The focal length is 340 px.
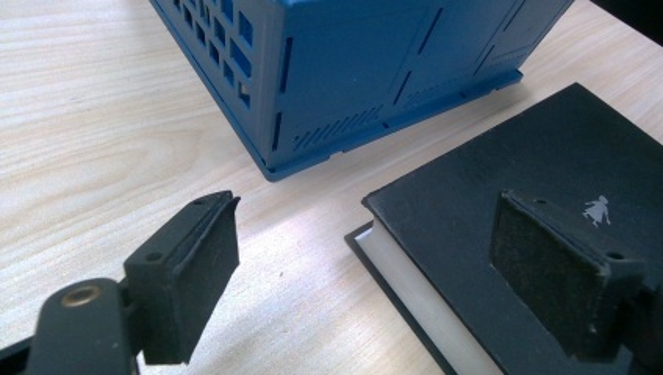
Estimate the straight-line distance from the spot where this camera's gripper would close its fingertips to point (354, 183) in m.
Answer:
0.08

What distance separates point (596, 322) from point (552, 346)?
0.08m

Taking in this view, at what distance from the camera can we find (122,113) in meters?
0.18

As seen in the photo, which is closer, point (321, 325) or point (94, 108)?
point (321, 325)

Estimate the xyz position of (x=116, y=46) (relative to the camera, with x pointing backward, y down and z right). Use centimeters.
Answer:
(-21.2, -8.9, -13.6)

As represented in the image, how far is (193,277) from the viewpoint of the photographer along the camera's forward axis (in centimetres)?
7.0

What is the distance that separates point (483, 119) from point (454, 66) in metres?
0.06

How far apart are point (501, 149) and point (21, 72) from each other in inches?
10.38

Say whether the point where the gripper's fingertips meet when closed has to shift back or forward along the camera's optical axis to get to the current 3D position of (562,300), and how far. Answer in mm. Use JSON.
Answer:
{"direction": "back", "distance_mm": 43}

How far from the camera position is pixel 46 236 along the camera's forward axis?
0.14m

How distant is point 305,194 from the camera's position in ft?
0.60

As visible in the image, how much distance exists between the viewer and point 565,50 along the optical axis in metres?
0.36

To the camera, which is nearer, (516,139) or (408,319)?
(408,319)

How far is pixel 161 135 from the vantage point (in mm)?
183

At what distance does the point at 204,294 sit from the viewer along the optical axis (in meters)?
0.08

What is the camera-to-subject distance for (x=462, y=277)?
13.3 centimetres

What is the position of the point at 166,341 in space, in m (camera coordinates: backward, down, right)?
(-0.065, 0.030, -0.032)

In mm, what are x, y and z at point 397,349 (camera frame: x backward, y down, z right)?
(-149, 71, 29)

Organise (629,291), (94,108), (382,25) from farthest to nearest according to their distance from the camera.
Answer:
(94,108), (382,25), (629,291)

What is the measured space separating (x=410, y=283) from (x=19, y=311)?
0.15 metres

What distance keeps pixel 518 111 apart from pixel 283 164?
20.6cm

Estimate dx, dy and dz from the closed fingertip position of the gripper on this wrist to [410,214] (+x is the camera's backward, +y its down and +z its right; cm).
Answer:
(-3.0, 0.4, 2.4)

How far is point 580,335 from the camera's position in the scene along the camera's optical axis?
66 millimetres

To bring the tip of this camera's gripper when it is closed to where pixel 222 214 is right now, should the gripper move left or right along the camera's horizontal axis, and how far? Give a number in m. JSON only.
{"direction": "left", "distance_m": 0.038}

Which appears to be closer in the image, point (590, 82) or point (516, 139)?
point (516, 139)

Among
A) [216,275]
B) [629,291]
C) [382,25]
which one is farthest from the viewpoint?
[382,25]

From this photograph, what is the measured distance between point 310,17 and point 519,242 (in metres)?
0.10
